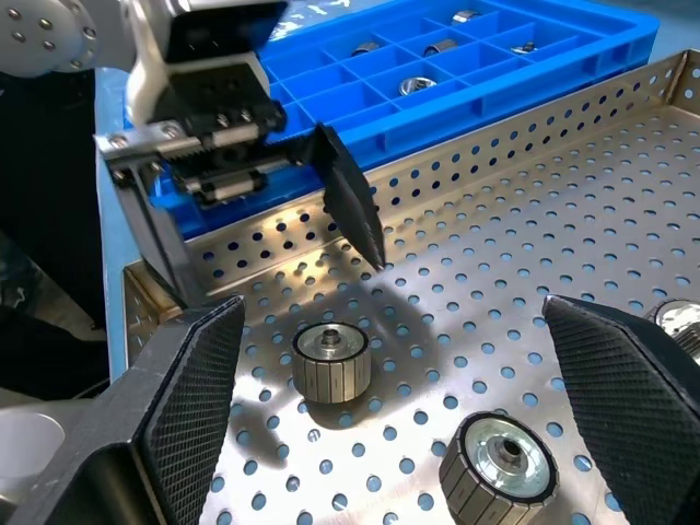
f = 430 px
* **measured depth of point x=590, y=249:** 23.9 cm
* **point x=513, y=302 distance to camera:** 22.5 cm
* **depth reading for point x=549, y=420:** 17.8 cm
